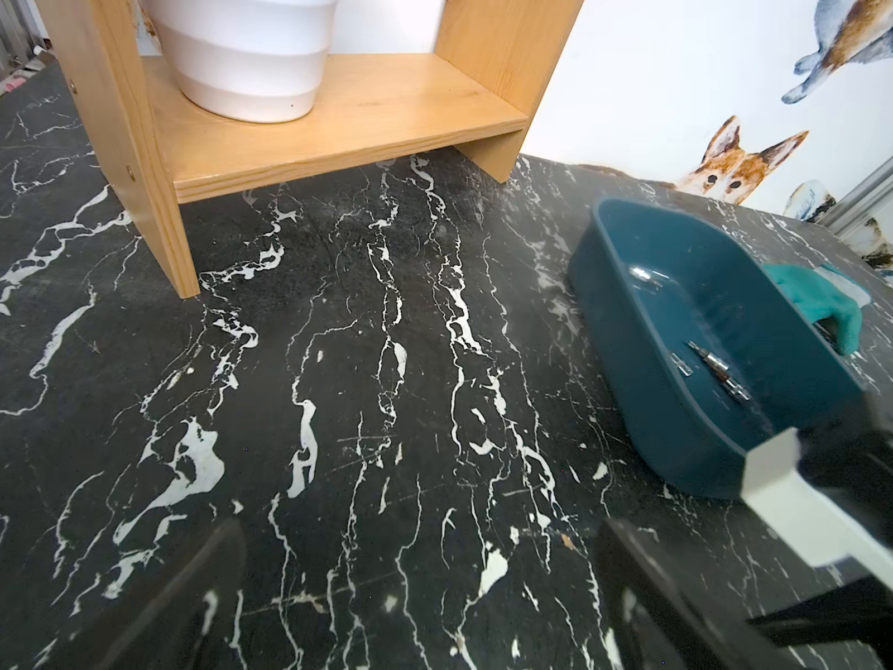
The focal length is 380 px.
- remaining stroke from the gripper tips to the box at [635, 347]: 158 millimetres.
- the box at [635, 347] offset from gripper (L/R): Right by 145 millimetres.
